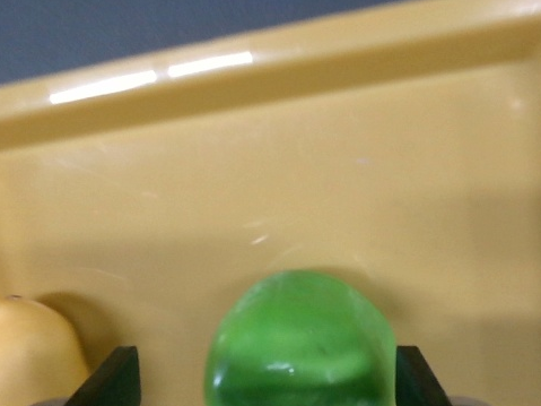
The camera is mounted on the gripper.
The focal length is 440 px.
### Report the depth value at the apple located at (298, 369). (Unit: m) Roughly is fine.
0.14 meters

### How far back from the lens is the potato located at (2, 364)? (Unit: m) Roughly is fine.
0.19 meters

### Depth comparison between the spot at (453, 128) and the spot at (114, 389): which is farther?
the spot at (453, 128)

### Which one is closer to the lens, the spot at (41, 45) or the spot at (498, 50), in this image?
the spot at (498, 50)

